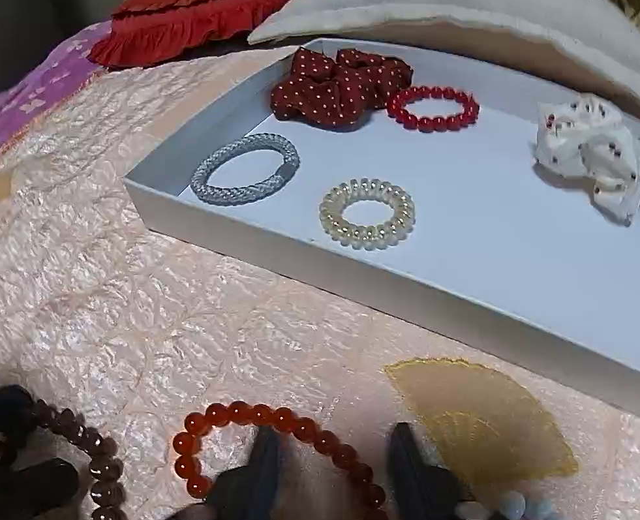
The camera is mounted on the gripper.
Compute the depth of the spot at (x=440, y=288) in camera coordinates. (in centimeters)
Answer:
It's roughly 12.1 cm from the lens.
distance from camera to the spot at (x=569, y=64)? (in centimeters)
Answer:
The spot at (x=569, y=64) sits about 24.6 cm away.
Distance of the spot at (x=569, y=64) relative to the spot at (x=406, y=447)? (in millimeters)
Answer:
roughly 310 mm
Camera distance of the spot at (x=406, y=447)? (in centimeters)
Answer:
Approximately 9.6 cm.
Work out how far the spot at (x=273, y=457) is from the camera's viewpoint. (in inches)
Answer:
I'd say 4.0 in.
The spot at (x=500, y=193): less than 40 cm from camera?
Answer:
yes
